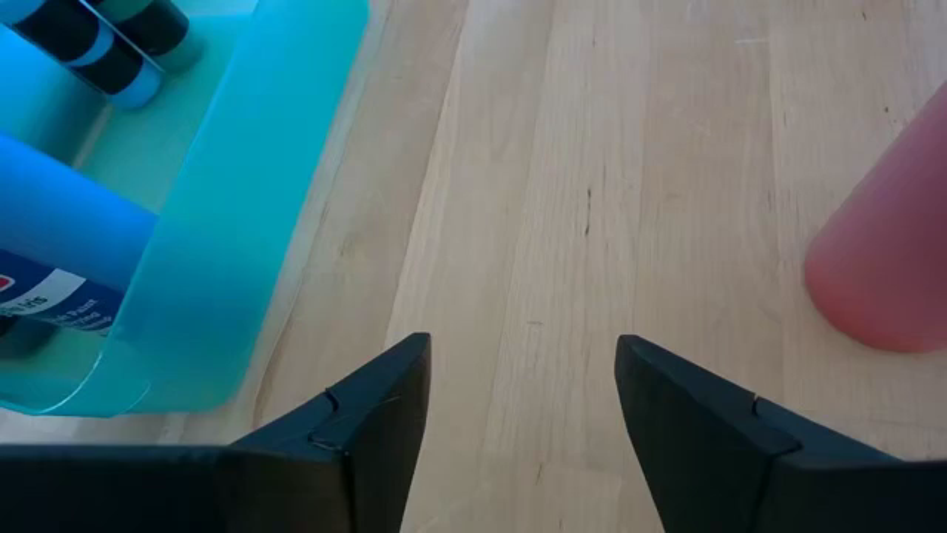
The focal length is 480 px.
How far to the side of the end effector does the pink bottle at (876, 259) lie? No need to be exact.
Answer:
Right by 9cm.
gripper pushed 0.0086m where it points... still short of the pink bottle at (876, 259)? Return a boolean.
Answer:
True
